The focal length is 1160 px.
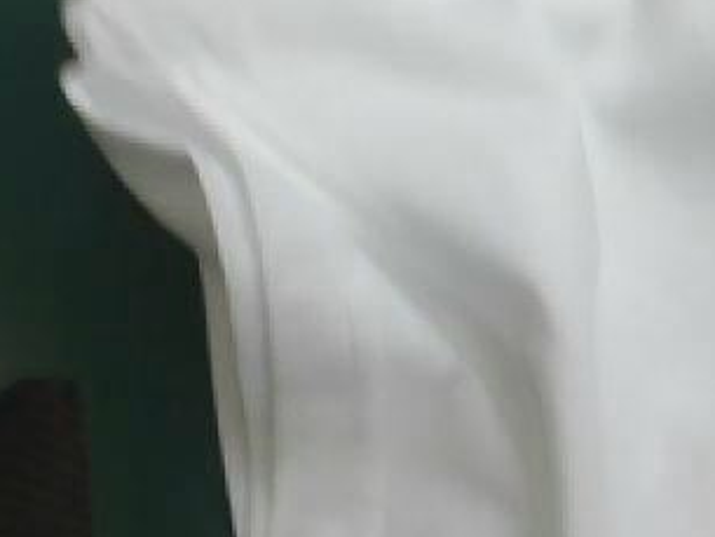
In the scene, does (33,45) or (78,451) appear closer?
(78,451)

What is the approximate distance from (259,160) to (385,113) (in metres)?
0.043

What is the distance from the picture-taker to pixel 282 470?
23.4cm

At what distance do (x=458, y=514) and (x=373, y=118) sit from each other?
82 mm

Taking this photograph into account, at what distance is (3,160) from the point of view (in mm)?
248

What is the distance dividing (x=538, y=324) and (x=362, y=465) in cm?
4.5

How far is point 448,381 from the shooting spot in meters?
0.233

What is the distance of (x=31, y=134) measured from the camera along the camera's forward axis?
24.7 cm

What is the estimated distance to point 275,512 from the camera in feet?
0.775

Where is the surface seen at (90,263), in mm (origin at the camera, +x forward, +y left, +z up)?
(250, 56, 1)

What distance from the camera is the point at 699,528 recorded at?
9.96 inches

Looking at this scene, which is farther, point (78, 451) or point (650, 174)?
point (650, 174)

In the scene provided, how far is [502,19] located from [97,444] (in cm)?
12.4

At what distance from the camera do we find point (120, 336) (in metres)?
0.251

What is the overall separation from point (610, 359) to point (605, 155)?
4.4 centimetres

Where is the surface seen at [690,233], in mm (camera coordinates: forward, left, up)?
(248, -72, 8)

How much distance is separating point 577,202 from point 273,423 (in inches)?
3.05

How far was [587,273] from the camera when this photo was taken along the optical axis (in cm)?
24.4

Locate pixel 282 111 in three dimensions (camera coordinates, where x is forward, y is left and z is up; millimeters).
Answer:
(239, 16, 33)

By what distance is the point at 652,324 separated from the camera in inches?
9.83

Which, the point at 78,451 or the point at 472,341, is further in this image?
the point at 472,341
